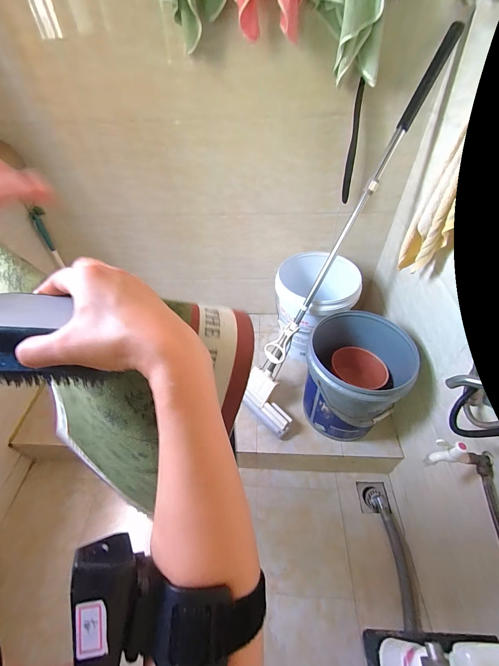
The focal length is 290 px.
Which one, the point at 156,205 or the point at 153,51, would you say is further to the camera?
the point at 156,205

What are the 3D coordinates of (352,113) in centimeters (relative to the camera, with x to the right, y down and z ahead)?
(30.5, -64.4, 84.6)

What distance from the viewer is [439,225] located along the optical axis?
680mm

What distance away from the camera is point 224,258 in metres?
1.220

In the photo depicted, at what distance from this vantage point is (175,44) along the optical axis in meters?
0.741

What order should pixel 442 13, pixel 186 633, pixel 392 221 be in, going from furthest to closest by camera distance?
1. pixel 392 221
2. pixel 442 13
3. pixel 186 633

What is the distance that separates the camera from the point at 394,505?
99.1cm

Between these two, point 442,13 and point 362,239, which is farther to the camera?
point 362,239

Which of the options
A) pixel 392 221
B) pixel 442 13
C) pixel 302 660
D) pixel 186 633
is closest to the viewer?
pixel 186 633

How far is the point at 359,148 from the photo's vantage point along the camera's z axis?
923 mm

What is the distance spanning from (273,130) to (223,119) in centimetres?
15.5

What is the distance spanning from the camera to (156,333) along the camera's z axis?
17.5 centimetres

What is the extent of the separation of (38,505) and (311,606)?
1.035 metres

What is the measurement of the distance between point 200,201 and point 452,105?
77.7 cm

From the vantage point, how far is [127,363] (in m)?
0.176

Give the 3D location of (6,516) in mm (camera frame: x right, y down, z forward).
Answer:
(-906, 684, 1070)

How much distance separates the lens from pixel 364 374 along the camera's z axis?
3.044ft

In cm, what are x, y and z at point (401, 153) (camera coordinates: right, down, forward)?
(48.1, -57.0, 91.1)

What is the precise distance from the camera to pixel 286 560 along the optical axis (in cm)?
92.0

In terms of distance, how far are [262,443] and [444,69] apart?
1.202 m

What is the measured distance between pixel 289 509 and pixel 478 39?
140.8 cm

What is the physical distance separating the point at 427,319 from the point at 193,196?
0.878m

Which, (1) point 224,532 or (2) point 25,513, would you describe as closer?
(1) point 224,532
